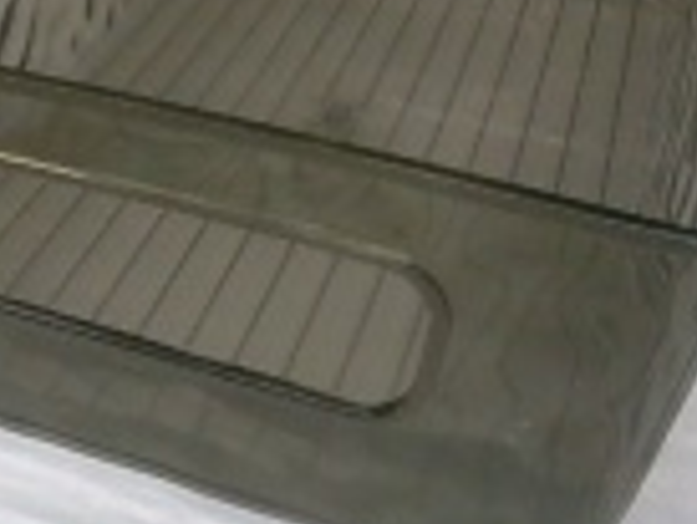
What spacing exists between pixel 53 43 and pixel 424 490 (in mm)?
166

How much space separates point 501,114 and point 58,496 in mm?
166

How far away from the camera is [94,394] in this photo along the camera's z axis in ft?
0.622

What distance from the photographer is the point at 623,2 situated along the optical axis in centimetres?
36.7

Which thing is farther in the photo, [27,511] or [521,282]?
[27,511]

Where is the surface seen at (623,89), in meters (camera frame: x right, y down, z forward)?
(0.071, -0.046, 0.323)

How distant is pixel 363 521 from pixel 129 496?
4.1 cm

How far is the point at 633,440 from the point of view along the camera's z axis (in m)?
0.166

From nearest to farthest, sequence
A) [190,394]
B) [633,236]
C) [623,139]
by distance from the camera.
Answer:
1. [633,236]
2. [190,394]
3. [623,139]

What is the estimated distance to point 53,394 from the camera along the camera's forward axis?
192mm

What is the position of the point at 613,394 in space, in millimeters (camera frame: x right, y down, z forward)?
(34, 18, 160)

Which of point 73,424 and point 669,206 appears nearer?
point 73,424

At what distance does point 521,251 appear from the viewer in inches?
5.88

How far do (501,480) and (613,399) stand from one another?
0.078 feet

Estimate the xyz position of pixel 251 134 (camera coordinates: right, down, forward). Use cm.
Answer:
(-1.3, -1.7, 14.9)

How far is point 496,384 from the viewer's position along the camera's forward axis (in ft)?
0.538

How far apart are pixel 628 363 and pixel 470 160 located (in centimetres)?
13.8

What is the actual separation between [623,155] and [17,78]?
7.16 inches

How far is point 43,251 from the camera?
0.239 metres

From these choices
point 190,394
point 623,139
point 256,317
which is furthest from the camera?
point 623,139

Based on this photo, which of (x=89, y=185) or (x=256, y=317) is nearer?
(x=89, y=185)

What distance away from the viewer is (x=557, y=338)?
0.157m

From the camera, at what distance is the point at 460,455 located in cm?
17.4
